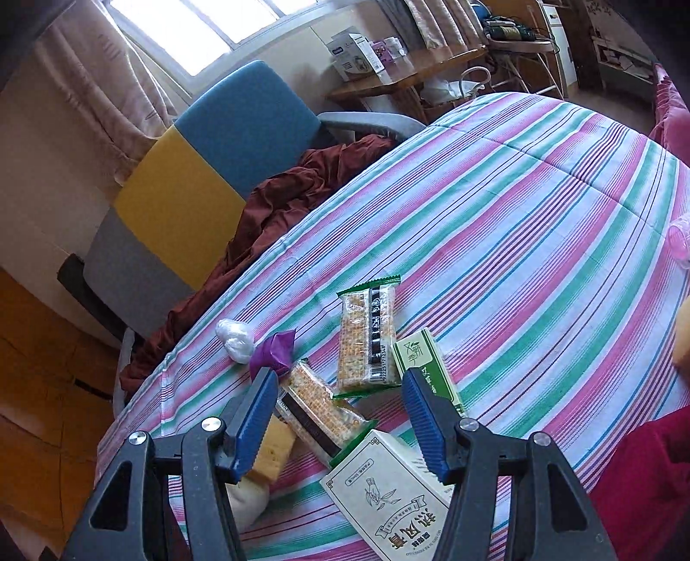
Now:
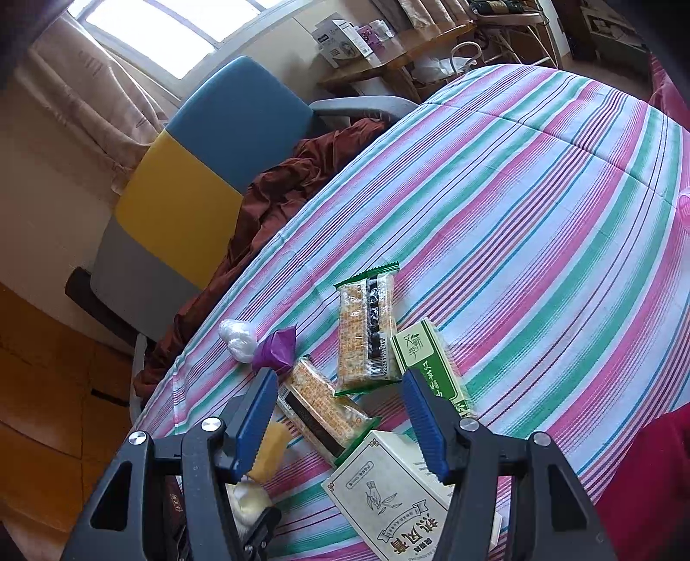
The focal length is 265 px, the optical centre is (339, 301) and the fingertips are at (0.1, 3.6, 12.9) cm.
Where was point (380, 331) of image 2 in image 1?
[380, 338]
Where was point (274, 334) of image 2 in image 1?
[274, 336]
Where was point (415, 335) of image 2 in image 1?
[415, 344]
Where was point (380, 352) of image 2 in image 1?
[380, 358]
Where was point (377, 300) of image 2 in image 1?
[379, 309]
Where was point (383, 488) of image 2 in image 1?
[382, 484]
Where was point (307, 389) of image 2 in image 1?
[305, 390]
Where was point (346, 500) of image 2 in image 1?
[345, 497]
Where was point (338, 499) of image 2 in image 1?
[337, 496]
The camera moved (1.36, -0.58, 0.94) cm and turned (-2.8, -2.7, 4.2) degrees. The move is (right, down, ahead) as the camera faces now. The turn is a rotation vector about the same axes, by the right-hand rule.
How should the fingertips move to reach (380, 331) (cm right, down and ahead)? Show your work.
In image 1: (380, 338)
Lens distortion: small
With the camera's turn undone = (380, 338) rotated by (2.8, 2.7, -4.2) degrees = (395, 322)
Shift in x = 395 - 380 = 15 px
Pixels from centre = 395 - 339 = 56 px
Depth = (focal length * move right - pixels from centre * move ahead) / shift = (265 * 1.36 - 56 * 0.94) / 15 = (360.4 - 52.64) / 15 = 307.76 / 15 = 20.5 cm
Right of the camera = (x - centre x) * depth / focal length = (380 - 339) * 20.5 / 265 = 3.2 cm
Down from the camera = (y - centre y) * depth / focal length = (331 - 301) * 20.5 / 265 = 2.3 cm
From the fingertips = (right, down, depth) - fingertips = (3.2, 2.3, 20.5) - (0.1, 3.6, 12.9) = (3.1, -1.3, 7.6) cm
Is that point where the fingertips would close? no
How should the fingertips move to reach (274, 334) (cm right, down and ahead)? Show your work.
In image 1: (274, 336)
Lens distortion: small
With the camera's turn undone = (274, 336) rotated by (2.8, 2.7, -4.2) degrees = (290, 327)
Shift in x = 290 - 274 = 16 px
Pixels from centre = 290 - 339 = -49 px
Depth = (focal length * move right - pixels from centre * move ahead) / shift = (265 * 1.36 - (-49) * 0.94) / 16 = (360.4 - (-46.06)) / 16 = 406.46 / 16 = 25.4 cm
Right of the camera ≈ -6.4 cm
Down from the camera ≈ 3.3 cm
From the fingertips = (right, down, depth) - fingertips = (-6.4, 3.3, 25.4) - (0.1, 3.6, 12.9) = (-6.5, -0.3, 12.5) cm
Is that point where the fingertips would close? no
